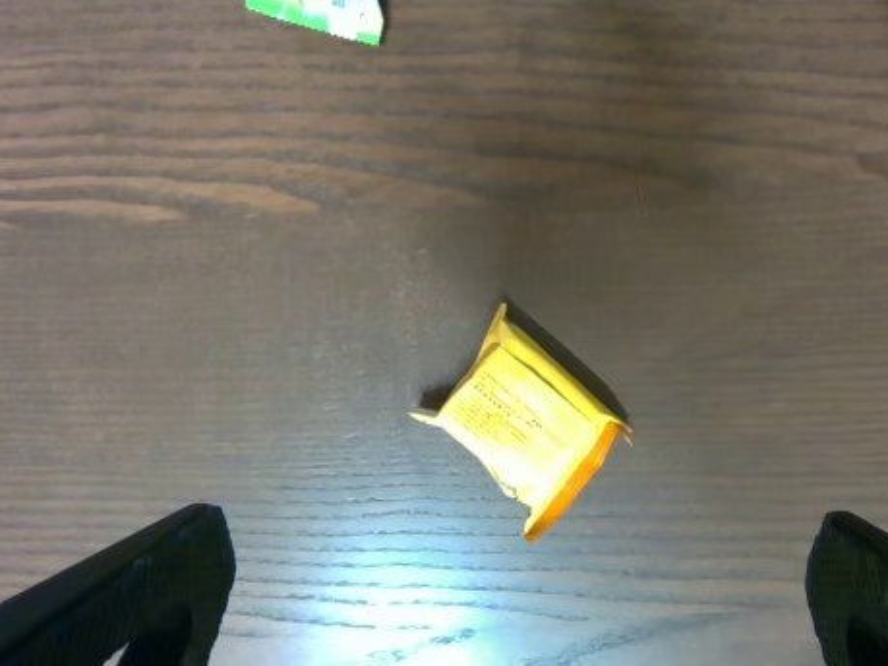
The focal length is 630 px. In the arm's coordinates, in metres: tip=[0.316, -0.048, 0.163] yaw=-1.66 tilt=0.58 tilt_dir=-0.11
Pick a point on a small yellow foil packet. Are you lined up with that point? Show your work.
Small yellow foil packet: at (521, 413)
Where the gripper would land: (508, 453)
Error right in the picture: about 0.005 m
Error up in the picture: about 0.015 m
Picture right, in the arm's axes = (cos(yaw), sin(yaw)) = (cos(-1.66), sin(-1.66)) = (-0.089, -0.996)
Picture up, in the arm's axes = (-sin(yaw), cos(yaw)) = (0.996, -0.089)
Move = error right * picture right + error up * picture up = 0.005 * (-0.089, -0.996) + 0.015 * (0.996, -0.089) = (0.014, -0.006) m
Target = tip + move = (0.316, -0.048) + (0.014, -0.006) = (0.330, -0.054) m
Distance to move = sqrt(0.014^2 + (-0.006)^2) = 0.015 m
Lined up (within 0.02 m)? 0.015 < 0.02, so yes
